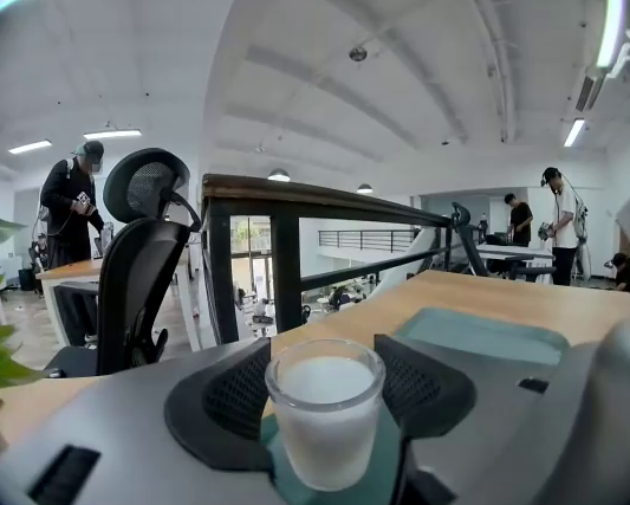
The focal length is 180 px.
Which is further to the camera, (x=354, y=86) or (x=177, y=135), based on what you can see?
(x=177, y=135)

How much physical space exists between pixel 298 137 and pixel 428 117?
3.450 metres

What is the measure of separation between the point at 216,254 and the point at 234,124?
486.2 cm

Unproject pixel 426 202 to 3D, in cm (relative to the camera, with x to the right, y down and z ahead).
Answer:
(386.7, -174.7, 550.4)

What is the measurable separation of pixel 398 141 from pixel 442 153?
1.469 m

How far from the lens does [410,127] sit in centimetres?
385.2

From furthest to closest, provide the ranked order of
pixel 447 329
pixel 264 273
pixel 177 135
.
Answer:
pixel 264 273
pixel 177 135
pixel 447 329

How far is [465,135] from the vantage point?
3.496 meters

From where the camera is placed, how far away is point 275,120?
3752mm

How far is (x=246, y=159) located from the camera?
5361 mm

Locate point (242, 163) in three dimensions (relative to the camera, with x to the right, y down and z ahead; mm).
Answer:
(-2525, -3082, 5662)

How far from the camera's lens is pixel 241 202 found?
33.5cm

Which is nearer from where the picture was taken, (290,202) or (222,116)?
(290,202)

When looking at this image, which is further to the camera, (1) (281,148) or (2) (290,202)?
(1) (281,148)

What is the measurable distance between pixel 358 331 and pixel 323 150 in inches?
242.74

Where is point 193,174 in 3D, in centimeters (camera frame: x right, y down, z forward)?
(-313.9, -199.8, 392.1)

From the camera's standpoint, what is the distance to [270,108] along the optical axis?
3302mm

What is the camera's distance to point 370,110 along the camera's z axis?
3.354m

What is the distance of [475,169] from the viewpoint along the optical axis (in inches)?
150.77

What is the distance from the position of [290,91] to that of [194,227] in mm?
3932

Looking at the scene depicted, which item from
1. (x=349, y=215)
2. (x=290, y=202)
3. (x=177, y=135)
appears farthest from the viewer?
(x=177, y=135)

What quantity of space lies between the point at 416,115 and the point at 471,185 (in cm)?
263.1

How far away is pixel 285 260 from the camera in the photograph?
40.6 cm
